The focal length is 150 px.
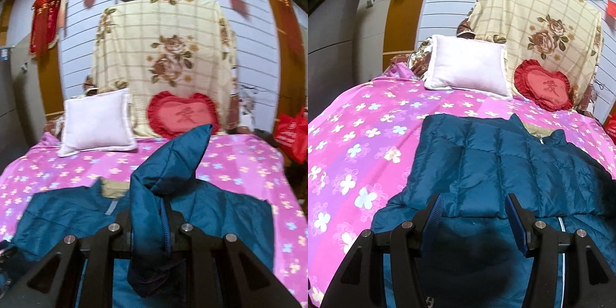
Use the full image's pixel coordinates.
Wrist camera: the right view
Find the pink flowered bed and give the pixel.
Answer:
(344,154)

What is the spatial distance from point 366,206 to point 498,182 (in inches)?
8.08

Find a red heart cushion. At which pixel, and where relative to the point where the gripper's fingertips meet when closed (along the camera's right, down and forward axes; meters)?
[545,85], offset (0.503, -0.477, 0.603)

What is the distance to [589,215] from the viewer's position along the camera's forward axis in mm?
181

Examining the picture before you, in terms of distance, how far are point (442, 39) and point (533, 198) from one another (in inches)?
31.96

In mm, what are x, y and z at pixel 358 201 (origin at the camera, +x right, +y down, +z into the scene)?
(-166, 73, 181)

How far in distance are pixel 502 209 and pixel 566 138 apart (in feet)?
1.491

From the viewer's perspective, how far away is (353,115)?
0.357 m

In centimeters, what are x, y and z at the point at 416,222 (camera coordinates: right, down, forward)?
(-2.9, 4.2, 8.1)

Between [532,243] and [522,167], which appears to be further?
[522,167]

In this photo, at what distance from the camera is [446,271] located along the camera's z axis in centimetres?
11.8

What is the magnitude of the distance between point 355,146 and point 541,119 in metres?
0.637

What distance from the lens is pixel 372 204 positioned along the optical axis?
0.609ft

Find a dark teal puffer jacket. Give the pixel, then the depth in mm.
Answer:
(498, 166), 223 mm

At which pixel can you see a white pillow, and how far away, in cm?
[469, 64], 58.2 cm

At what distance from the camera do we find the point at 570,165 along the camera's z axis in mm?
246

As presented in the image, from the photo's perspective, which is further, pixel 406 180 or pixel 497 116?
pixel 497 116

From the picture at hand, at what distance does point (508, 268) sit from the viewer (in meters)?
0.122

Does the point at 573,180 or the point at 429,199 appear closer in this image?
the point at 429,199

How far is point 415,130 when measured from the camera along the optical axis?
13.10 inches

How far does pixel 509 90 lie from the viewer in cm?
65.9
